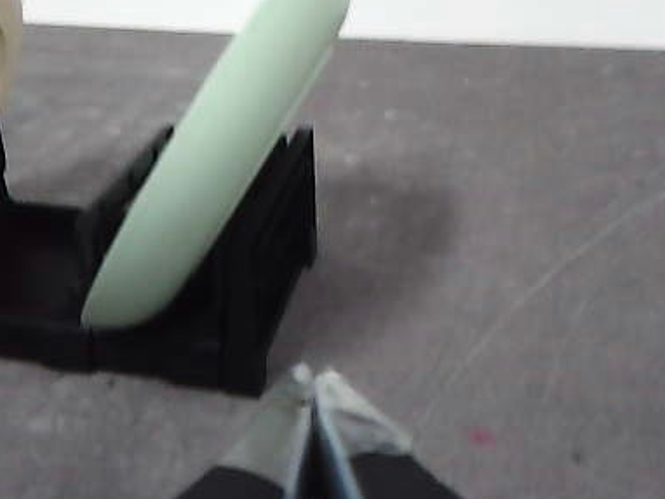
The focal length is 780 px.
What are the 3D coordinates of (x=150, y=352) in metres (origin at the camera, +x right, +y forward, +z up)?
(-0.079, 0.338, -0.044)

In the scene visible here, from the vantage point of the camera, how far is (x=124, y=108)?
618 millimetres

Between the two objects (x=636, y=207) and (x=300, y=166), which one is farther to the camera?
(x=636, y=207)

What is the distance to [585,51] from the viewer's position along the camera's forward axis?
724 mm

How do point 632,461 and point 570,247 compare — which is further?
point 570,247

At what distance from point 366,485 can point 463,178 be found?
0.433 metres

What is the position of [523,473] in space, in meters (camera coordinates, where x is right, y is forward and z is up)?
(0.072, 0.301, -0.085)

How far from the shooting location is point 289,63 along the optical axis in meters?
0.265

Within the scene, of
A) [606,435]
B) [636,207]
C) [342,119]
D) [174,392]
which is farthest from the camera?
[342,119]

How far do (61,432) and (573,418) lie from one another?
20.9 cm

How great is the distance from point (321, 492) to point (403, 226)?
35.3 centimetres

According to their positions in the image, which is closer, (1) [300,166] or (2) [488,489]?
(2) [488,489]

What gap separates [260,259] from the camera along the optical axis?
0.319 meters

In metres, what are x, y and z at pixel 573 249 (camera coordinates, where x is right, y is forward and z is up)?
(0.132, 0.435, 0.000)

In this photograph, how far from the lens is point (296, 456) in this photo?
0.331ft

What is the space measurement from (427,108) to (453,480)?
0.371 metres

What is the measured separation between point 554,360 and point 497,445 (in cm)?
6.2

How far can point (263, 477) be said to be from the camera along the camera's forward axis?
0.305ft

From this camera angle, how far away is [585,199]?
0.484 meters

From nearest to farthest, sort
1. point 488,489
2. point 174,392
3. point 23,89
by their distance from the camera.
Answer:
1. point 488,489
2. point 174,392
3. point 23,89

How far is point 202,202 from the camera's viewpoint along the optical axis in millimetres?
257

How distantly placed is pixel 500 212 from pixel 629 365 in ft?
0.468

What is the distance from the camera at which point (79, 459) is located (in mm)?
308
